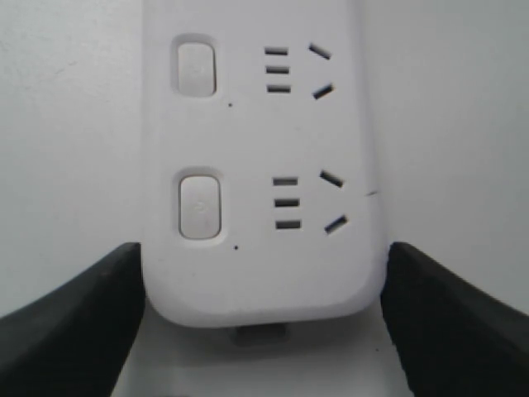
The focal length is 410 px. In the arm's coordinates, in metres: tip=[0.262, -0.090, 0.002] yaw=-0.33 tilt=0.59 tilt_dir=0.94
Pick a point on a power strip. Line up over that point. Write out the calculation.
Power strip: at (263, 231)
Where the gripper would land: (268, 288)
Gap right in the picture: about -0.003 m
Gap up in the picture: about 0.016 m
Picture right, in the arm's axes = (cos(yaw), sin(yaw)) = (cos(-0.33), sin(-0.33)) = (0.946, -0.324)
Picture up, in the arm's axes = (-sin(yaw), cos(yaw)) = (0.324, 0.946)
Move = gap right * picture right + gap up * picture up = -0.003 * (0.946, -0.324) + 0.016 * (0.324, 0.946) = (0.002, 0.016) m
New position = tip + move = (0.262, -0.090) + (0.002, 0.016) = (0.264, -0.074) m
Length of the move = sqrt(0.002^2 + 0.016^2) = 0.016 m
Lined up to begin with (within 0.02 m)? 0.016 < 0.02, so yes
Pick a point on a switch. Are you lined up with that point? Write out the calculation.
Switch: at (199, 190)
Where the gripper would land: (268, 288)
Gap right in the picture: about -0.022 m
Gap up in the picture: about 0.026 m
Picture right, in the arm's axes = (cos(yaw), sin(yaw)) = (cos(-0.33), sin(-0.33)) = (0.946, -0.324)
Picture up, in the arm's axes = (-sin(yaw), cos(yaw)) = (0.324, 0.946)
Move = gap right * picture right + gap up * picture up = -0.022 * (0.946, -0.324) + 0.026 * (0.324, 0.946) = (-0.012, 0.032) m
New position = tip + move = (0.262, -0.090) + (-0.012, 0.032) = (0.250, -0.058) m
Length of the move = sqrt((-0.012)^2 + 0.032^2) = 0.034 m
Lined up (within 0.02 m)? 0.034 >= 0.02, so no
